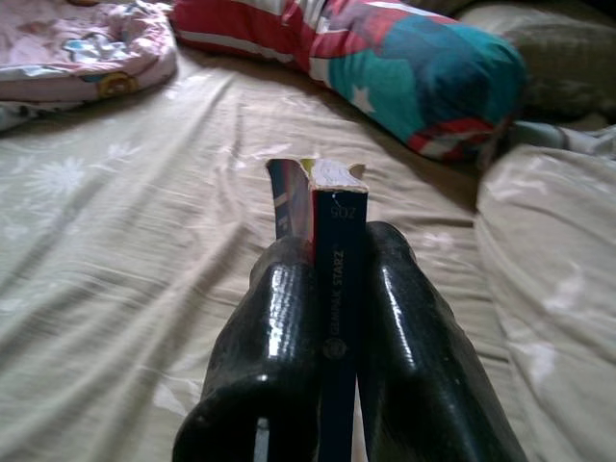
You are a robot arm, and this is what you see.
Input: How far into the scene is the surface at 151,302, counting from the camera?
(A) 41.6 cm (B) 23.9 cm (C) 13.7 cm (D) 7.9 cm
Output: (A) 41.6 cm
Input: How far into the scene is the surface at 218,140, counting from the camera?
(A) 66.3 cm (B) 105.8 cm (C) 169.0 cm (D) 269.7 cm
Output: (A) 66.3 cm
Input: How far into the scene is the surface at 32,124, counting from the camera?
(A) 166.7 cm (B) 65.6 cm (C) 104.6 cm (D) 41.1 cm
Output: (B) 65.6 cm
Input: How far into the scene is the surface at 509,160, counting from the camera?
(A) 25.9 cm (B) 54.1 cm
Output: (B) 54.1 cm
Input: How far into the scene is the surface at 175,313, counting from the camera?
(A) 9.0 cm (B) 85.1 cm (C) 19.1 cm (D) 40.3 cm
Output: (D) 40.3 cm
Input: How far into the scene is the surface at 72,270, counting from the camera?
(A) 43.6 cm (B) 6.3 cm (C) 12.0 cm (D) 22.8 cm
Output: (A) 43.6 cm
